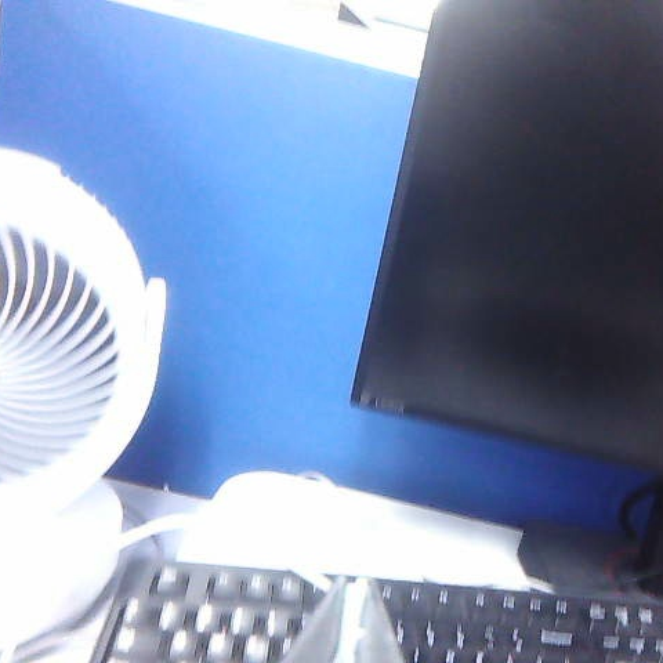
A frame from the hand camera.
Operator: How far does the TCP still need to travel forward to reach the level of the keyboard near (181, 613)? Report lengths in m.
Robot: Still 0.171 m.
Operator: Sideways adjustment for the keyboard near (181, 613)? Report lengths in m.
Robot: I'd say 0.126 m to the left.
